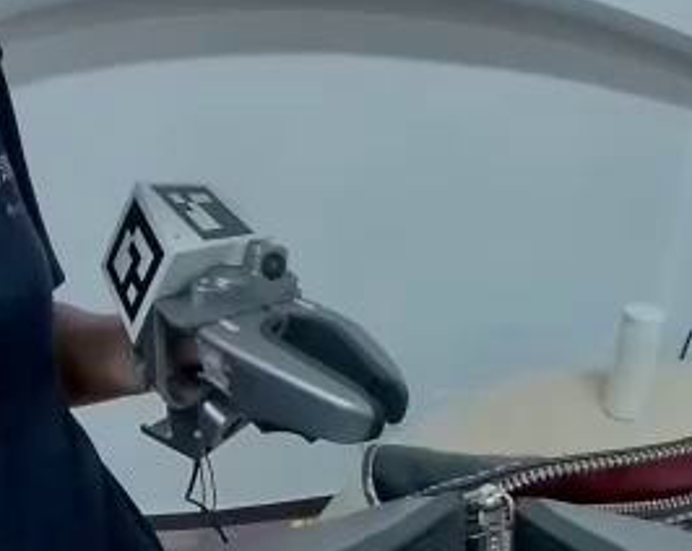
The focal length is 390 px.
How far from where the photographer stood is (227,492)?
120.8 cm

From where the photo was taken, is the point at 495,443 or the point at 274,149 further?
the point at 274,149

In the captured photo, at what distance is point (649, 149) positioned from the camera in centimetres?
85.8

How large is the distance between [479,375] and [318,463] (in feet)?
1.891

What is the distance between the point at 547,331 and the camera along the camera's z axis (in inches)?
40.32

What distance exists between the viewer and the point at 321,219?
36.27 inches

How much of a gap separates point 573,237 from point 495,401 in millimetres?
631

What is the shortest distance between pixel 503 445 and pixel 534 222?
0.660 metres

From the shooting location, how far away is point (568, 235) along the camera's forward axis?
3.075ft

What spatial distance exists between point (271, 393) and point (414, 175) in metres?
0.783

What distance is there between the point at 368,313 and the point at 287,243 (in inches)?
10.07

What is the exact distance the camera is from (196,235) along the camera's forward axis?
0.230 m

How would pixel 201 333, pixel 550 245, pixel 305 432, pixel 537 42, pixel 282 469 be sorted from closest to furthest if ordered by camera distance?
pixel 305 432, pixel 201 333, pixel 537 42, pixel 550 245, pixel 282 469

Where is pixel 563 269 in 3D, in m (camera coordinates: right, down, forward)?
(0.591, -0.026, 0.967)

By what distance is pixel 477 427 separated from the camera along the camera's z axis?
0.505 m

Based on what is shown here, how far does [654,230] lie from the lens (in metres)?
0.929

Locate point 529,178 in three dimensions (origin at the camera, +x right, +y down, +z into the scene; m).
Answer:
(0.442, -0.255, 0.893)

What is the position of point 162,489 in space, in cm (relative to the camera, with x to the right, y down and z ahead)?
(-63.2, 66.2, 121.1)

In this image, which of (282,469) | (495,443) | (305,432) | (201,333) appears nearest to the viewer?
(305,432)

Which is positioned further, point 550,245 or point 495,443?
point 550,245

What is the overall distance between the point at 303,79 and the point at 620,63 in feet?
2.617

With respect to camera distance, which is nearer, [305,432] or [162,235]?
[305,432]

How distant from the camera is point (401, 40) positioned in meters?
0.807
